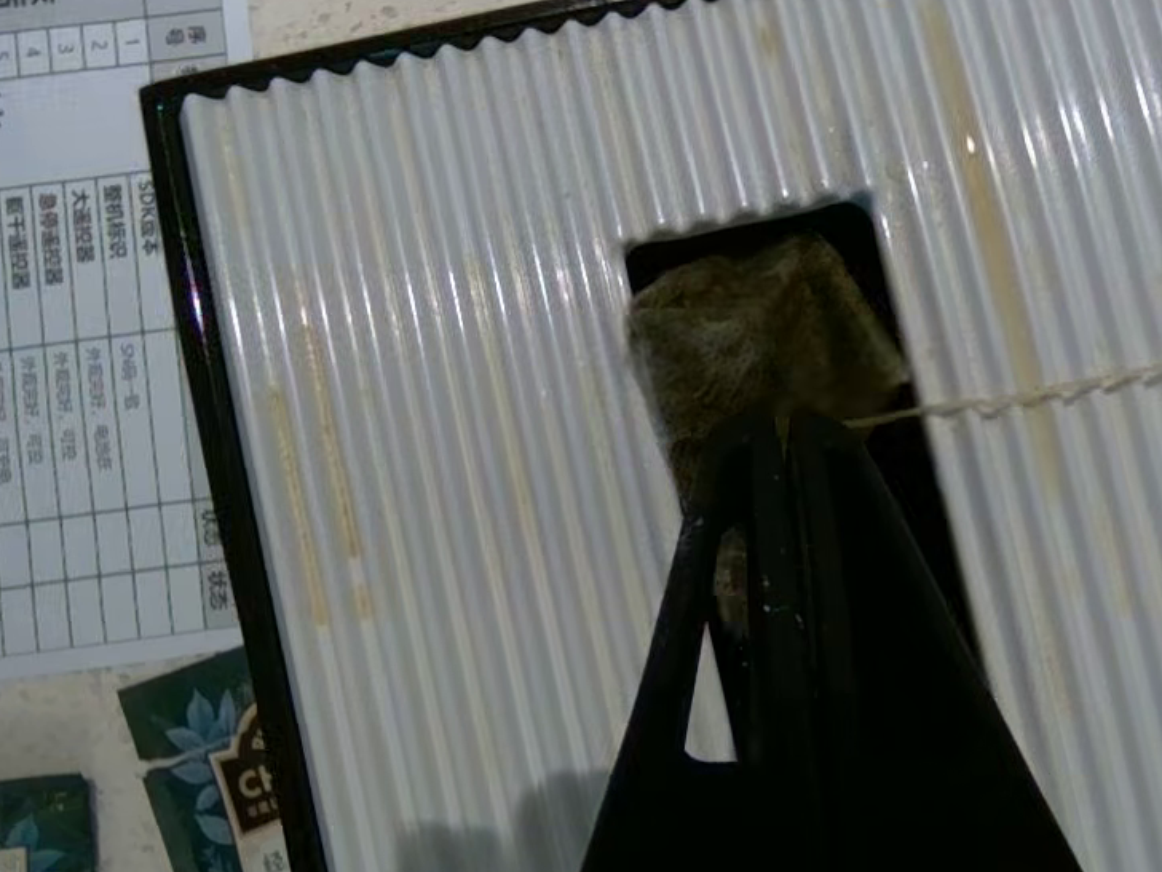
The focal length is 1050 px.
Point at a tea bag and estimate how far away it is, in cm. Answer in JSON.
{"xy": [758, 339], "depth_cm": 12.0}
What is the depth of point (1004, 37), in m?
0.128
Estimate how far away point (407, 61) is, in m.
0.126
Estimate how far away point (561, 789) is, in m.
0.121
